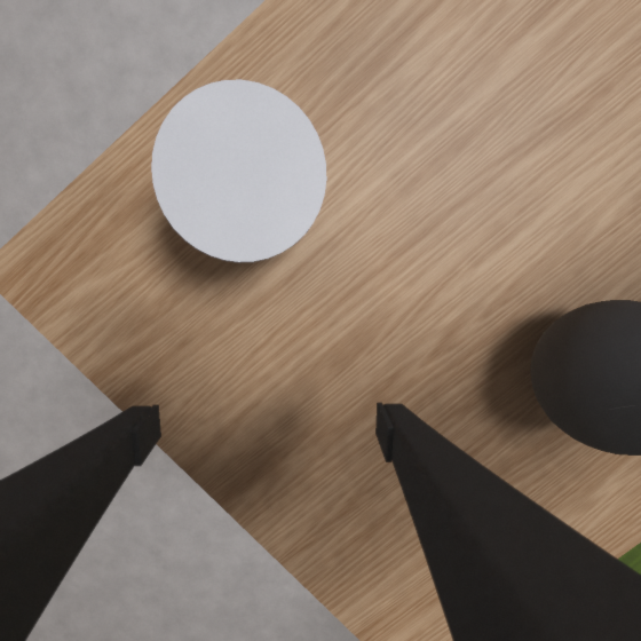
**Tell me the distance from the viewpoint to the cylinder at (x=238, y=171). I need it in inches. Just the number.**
4.9

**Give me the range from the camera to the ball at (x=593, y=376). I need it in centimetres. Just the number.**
15.3

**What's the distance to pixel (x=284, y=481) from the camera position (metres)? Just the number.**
0.213

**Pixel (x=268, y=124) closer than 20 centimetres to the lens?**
yes

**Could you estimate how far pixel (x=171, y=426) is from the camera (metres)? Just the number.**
0.204

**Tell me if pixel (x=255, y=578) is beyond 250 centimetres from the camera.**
no

